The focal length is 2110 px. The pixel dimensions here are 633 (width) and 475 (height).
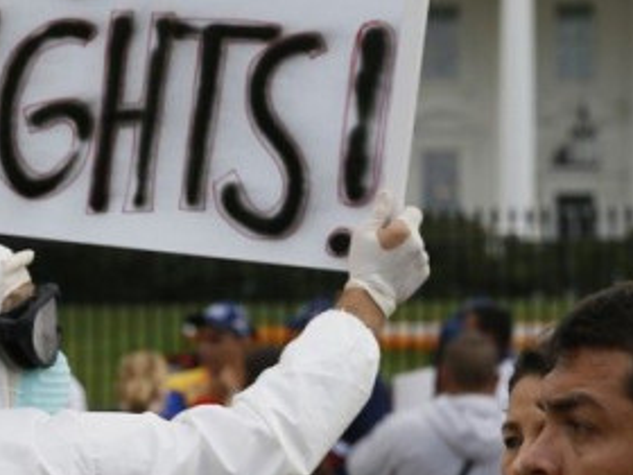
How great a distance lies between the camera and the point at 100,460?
300cm

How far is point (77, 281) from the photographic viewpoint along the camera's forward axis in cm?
1623

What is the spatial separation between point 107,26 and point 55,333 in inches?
24.1

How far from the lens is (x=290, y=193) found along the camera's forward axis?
344 cm

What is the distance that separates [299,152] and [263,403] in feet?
1.80

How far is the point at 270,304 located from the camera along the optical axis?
18307mm

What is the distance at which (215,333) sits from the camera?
791 centimetres

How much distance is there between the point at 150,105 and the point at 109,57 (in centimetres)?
11

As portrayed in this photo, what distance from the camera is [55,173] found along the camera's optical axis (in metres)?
3.49

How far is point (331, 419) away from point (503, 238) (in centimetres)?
1313

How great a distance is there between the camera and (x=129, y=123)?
352 centimetres

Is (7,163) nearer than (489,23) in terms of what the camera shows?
Yes

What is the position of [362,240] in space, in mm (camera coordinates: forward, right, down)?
(3332, 73, 5)

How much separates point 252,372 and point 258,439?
4878 mm

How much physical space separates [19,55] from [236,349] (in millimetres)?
4427

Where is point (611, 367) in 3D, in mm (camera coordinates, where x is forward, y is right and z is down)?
(2234, 313, 138)

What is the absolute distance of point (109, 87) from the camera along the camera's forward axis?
11.5ft

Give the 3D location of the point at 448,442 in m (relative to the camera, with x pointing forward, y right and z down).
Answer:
(6.47, 0.41, 0.63)
